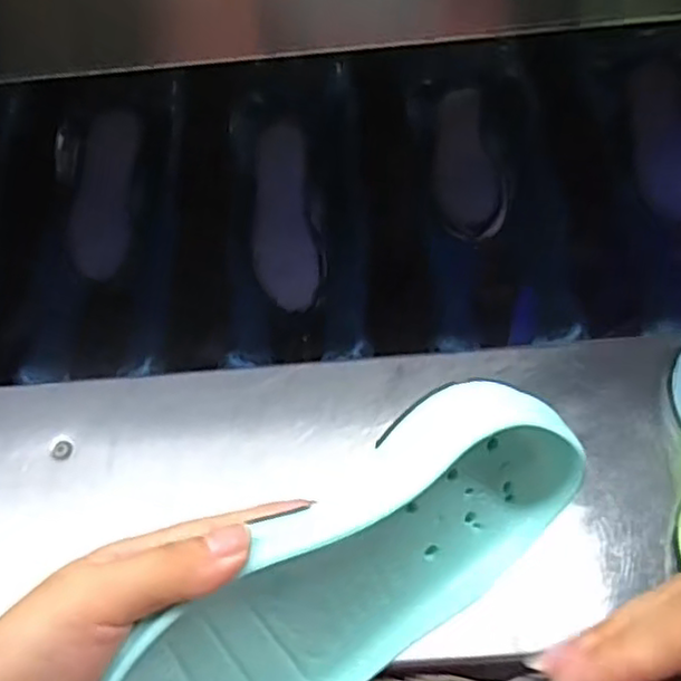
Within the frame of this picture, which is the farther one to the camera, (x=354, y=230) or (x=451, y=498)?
(x=354, y=230)

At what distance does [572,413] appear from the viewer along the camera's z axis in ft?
2.02

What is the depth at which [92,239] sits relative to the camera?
2.419 ft

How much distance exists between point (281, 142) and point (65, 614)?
22.80 inches

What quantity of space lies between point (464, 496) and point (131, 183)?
0.57 meters

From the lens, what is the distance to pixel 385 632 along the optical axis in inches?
11.39

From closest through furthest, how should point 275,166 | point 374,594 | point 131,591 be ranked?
1. point 131,591
2. point 374,594
3. point 275,166

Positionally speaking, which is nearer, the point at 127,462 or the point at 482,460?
the point at 482,460

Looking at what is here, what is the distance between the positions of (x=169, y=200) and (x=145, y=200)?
1.06 inches

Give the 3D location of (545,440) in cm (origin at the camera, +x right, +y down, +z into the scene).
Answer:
(7.7, 3.8, 28.7)

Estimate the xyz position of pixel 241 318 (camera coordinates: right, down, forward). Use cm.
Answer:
(-9.3, -2.0, 70.9)

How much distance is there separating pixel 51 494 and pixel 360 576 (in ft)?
1.28

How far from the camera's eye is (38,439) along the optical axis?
611 millimetres

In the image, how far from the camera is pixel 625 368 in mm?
614

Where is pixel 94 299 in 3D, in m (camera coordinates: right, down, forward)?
(-0.237, -0.039, 0.721)

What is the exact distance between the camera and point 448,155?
29.72 inches

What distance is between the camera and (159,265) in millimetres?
727

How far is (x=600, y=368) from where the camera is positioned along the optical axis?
24.33 inches

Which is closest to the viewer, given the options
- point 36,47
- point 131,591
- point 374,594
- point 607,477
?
point 131,591

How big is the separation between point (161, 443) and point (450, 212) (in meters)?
0.35

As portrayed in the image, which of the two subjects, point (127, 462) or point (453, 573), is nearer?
point (453, 573)

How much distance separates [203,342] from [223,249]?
0.10 metres

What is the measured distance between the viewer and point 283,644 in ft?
0.89
